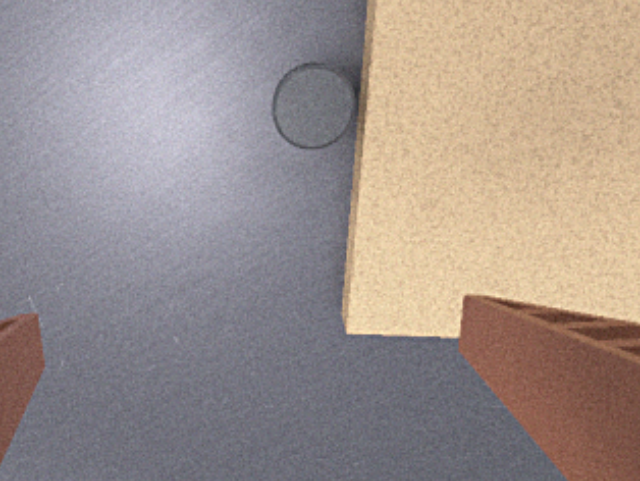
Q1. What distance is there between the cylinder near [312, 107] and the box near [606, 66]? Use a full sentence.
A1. The 3D distance between the cylinder near [312, 107] and the box near [606, 66] comes to 0.095 meters.

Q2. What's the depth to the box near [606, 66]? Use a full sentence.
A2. From the viewpoint of this photo, the box near [606, 66] is 0.214 meters away.

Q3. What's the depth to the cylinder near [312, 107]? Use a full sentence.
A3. The camera's distance to the cylinder near [312, 107] comes out to 0.206 meters.

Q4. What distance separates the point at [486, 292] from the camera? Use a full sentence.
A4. Measured from the camera, the point at [486, 292] is 0.238 meters away.

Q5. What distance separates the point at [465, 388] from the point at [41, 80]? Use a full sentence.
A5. In the real scene, the point at [465, 388] and the point at [41, 80] are separated by 0.236 meters, point to point.

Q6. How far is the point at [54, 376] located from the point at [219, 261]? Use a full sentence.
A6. The point at [54, 376] and the point at [219, 261] are 0.110 meters apart.

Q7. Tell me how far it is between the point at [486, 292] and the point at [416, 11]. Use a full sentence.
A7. The Euclidean distance from the point at [486, 292] to the point at [416, 11] measures 0.109 meters.

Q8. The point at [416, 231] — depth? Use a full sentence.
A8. From the viewpoint of this photo, the point at [416, 231] is 0.227 meters away.

